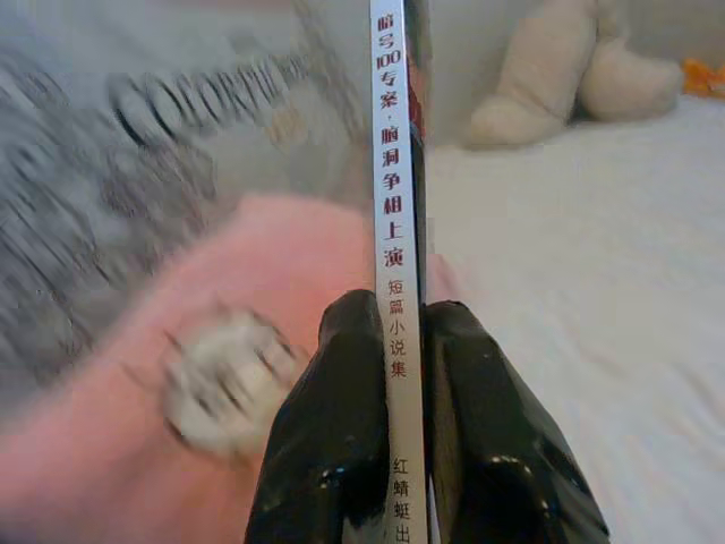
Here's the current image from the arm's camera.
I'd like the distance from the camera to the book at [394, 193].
around 9.1 cm
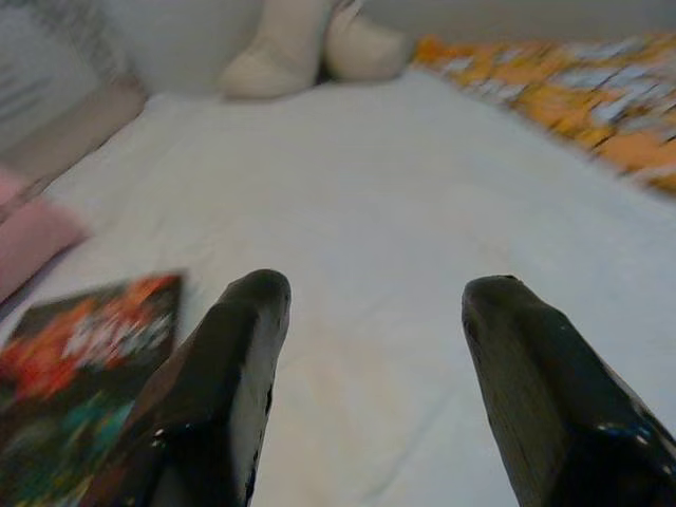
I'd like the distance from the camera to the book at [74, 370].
around 33.2 cm
